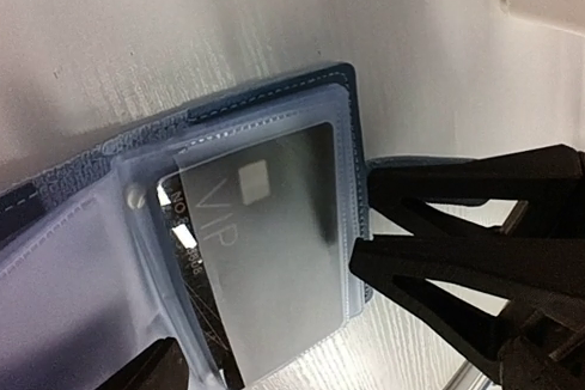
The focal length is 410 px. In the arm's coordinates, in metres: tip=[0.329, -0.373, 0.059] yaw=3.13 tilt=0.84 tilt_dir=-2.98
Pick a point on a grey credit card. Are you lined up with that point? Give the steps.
Grey credit card: pixel (253, 226)
Going straight down, the gripper lands at: (247, 303)
Error right in the image ~ 0.005 m
Error up in the image ~ 0.025 m
Image right, in the arm's axes = (cos(yaw), sin(yaw)) = (cos(3.13), sin(3.13)) = (-1.000, 0.012)
Image up, in the arm's axes = (-sin(yaw), cos(yaw)) = (-0.012, -1.000)
Move = error right * image right + error up * image up = 0.005 * (-1.000, 0.012) + 0.025 * (-0.012, -1.000) = (-0.005, -0.025) m
New position = tip + move = (0.329, -0.373) + (-0.005, -0.025) = (0.324, -0.398) m
Distance to move = sqrt((-0.005)**2 + (-0.025)**2) = 0.025 m
Lined up (within 0.02 m)? 0.025 >= 0.02, so no
